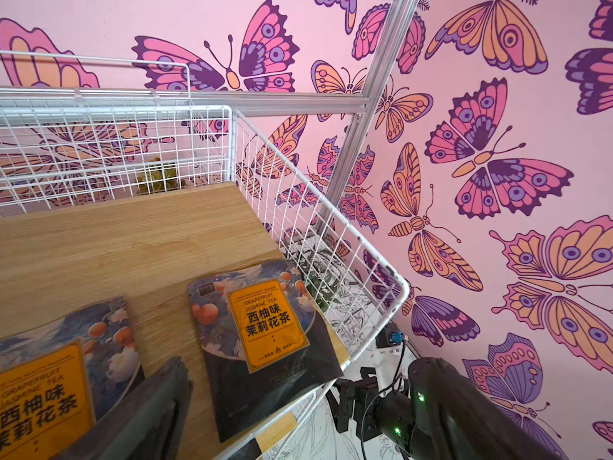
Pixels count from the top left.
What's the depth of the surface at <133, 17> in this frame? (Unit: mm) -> 325mm.
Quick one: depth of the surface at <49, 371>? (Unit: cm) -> 12.1cm.
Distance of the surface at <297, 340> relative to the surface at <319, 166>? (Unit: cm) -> 57.6cm.
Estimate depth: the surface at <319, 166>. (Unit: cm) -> 68.8cm.
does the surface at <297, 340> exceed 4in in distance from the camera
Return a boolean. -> True
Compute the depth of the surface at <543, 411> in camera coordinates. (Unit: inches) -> 18.9in.
